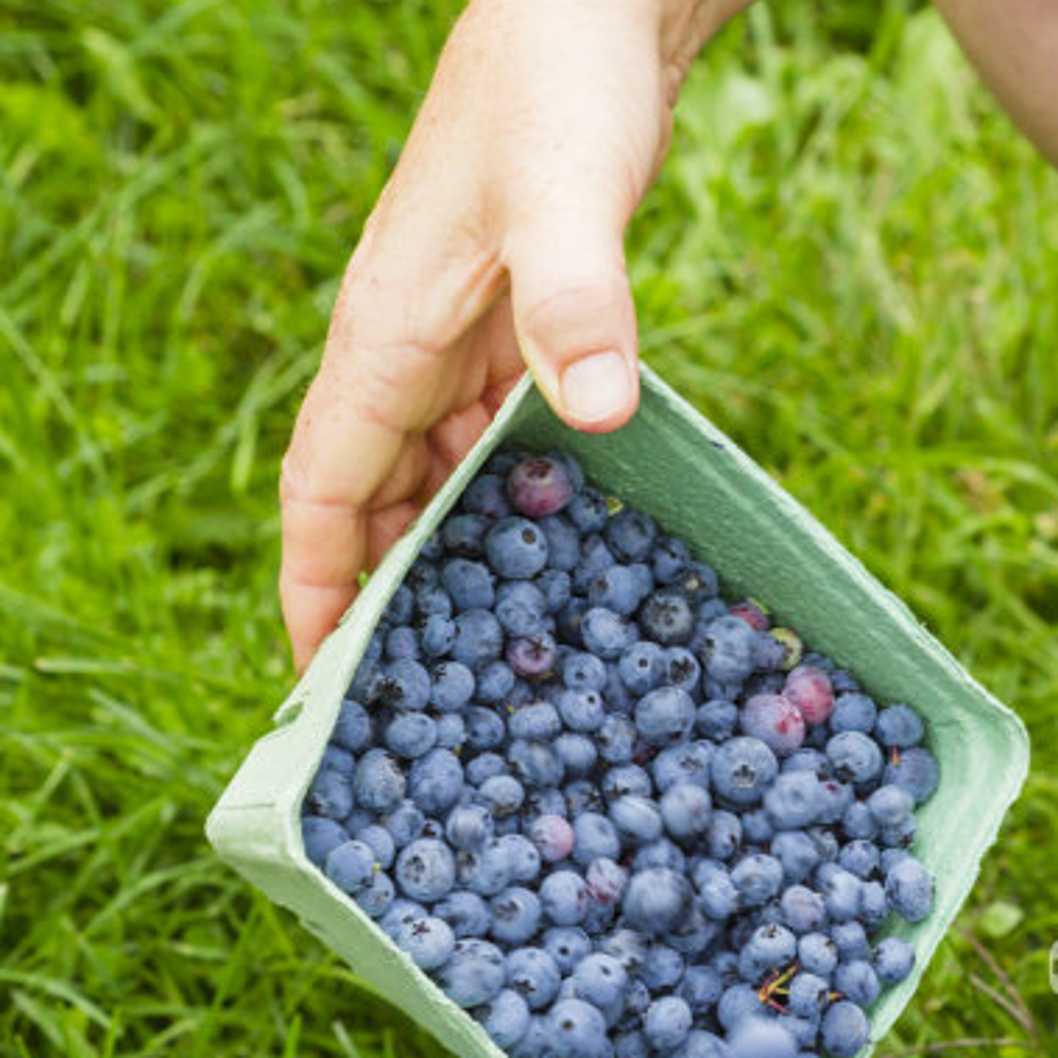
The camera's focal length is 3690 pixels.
Seen from the camera, of point (182, 783) and point (674, 1) the further one is point (182, 783).
From where the picture was taken, point (498, 771) is about 84.8 centimeters away.
From where the picture was taken, the green cardboard berry carton is about 88.8 centimeters away.
